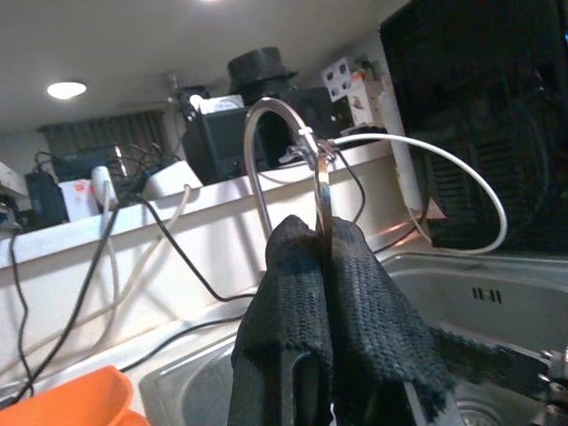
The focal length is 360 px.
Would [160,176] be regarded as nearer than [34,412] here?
No

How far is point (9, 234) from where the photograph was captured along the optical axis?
479mm

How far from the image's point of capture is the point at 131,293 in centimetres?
58.0

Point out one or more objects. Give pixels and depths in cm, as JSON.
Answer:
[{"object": "thin metal handle", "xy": [324, 192], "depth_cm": 7.8}]

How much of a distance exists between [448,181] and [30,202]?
2.323ft

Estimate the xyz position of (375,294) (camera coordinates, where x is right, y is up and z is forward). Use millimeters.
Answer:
(16, -14, 65)

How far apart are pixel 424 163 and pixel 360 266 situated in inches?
26.70

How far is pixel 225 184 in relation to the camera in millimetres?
629

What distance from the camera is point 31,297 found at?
1.659ft

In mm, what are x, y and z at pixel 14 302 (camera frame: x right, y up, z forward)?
(-381, -122, 496)

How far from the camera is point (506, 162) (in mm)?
556

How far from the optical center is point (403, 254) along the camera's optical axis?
74.1 centimetres

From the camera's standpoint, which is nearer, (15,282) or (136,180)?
(15,282)

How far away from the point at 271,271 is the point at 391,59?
2.299 ft

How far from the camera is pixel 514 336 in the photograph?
1.751ft

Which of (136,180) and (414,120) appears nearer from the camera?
(136,180)

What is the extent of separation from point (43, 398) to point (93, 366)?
13.6cm

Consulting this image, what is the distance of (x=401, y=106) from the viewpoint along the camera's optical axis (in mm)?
685
